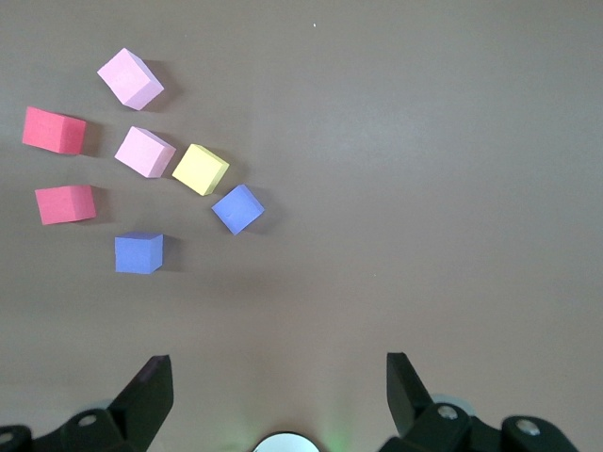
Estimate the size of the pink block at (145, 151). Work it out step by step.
Real span ~ 6.5 cm
Edge pixels: (134, 169), (156, 135)
Span in the image = sqrt((156 - 134)**2 + (169 - 135)**2) = 40 px
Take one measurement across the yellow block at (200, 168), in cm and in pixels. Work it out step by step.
Real span ~ 6.7 cm
Edge pixels: (189, 186), (211, 152)
Span in the image = sqrt((211 - 189)**2 + (186 - 152)**2) = 40 px
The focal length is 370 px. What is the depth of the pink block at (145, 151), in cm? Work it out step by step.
Depth = focal length * real span / span in the image = 370 * 6.5 / 40 = 60.1 cm
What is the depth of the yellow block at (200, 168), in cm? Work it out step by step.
Depth = focal length * real span / span in the image = 370 * 6.7 / 40 = 62.0 cm
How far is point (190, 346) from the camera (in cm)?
70.5
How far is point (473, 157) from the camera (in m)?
0.649
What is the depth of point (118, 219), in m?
0.667
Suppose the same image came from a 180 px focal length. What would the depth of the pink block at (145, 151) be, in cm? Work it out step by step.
Depth = focal length * real span / span in the image = 180 * 6.5 / 40 = 29.2 cm
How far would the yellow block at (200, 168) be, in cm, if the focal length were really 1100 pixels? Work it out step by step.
Depth = focal length * real span / span in the image = 1100 * 6.7 / 40 = 184.2 cm
